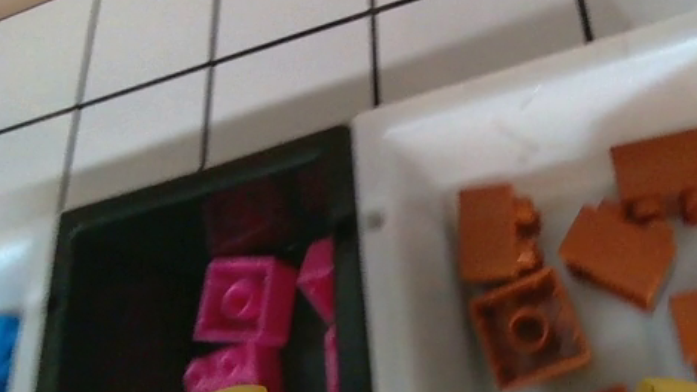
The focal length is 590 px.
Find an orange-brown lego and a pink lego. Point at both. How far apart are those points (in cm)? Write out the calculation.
Orange-brown lego: at (528, 325), depth: about 19.7 cm
Pink lego: at (247, 306), depth: about 23.4 cm
Difference across the image: about 10.6 cm
Depth difference = 23.4 - 19.7 = 3.7 cm
Total distance = sqrt(difference across the image^2 + depth difference^2) = sqrt(10.6^2 + 3.7^2) = 11.2 cm
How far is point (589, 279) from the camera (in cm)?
19.9
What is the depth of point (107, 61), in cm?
36.0
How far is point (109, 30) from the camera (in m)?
0.370
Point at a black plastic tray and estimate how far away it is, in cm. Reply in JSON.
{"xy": [131, 259], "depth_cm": 22.3}
